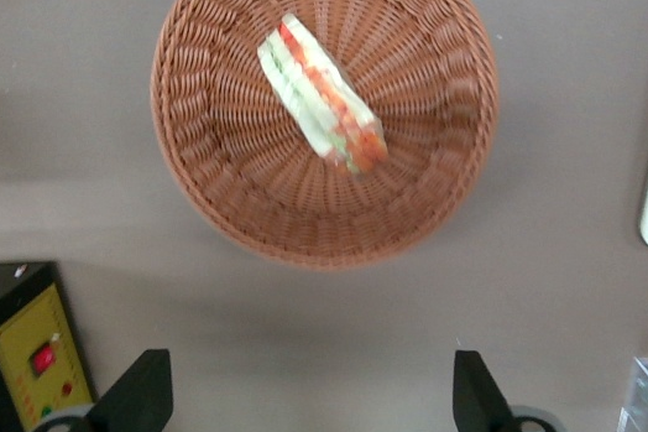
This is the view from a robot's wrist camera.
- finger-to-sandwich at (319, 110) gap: 22 cm
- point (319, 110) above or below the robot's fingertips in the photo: above
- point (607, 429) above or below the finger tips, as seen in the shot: below
